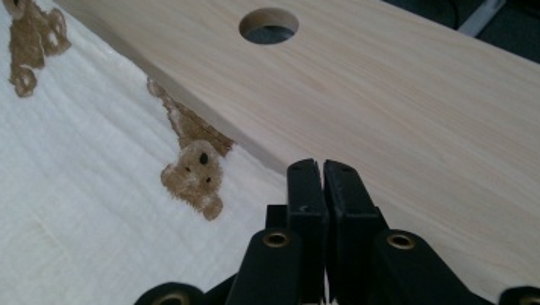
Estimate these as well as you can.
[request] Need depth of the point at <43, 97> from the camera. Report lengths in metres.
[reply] 0.254 m
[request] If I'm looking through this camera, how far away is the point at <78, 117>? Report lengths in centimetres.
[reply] 23.9 cm
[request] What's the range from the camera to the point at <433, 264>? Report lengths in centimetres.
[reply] 5.9 cm
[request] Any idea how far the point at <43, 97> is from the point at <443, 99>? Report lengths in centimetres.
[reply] 28.9 cm
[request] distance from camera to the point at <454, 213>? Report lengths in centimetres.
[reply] 17.6 cm
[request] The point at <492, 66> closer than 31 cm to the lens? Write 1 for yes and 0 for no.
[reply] 1
